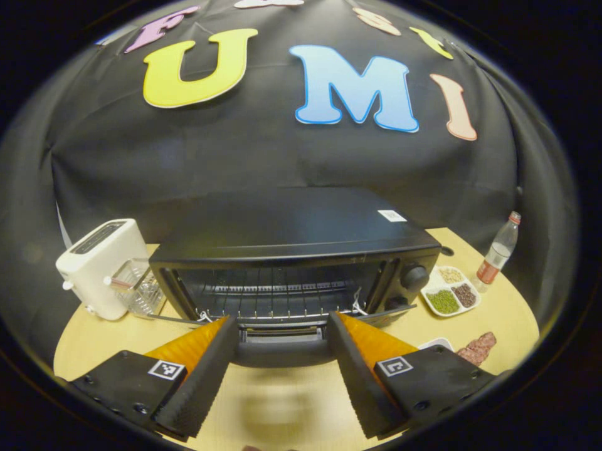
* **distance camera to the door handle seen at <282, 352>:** 12.4 centimeters
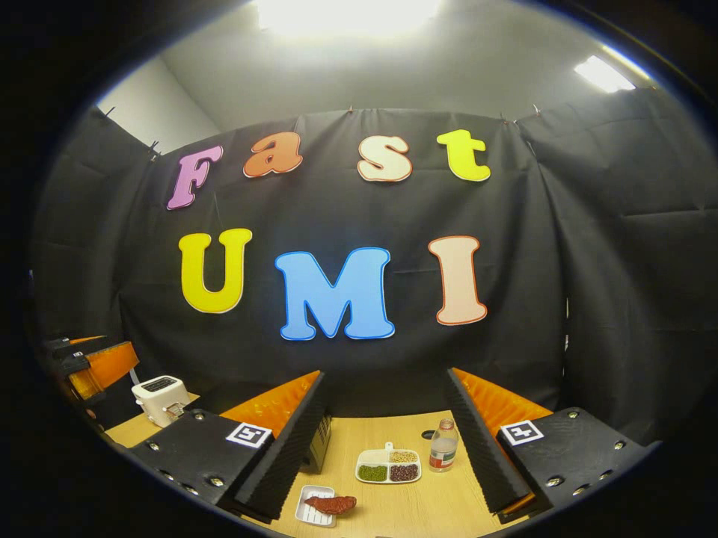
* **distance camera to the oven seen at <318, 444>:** 42.0 centimeters
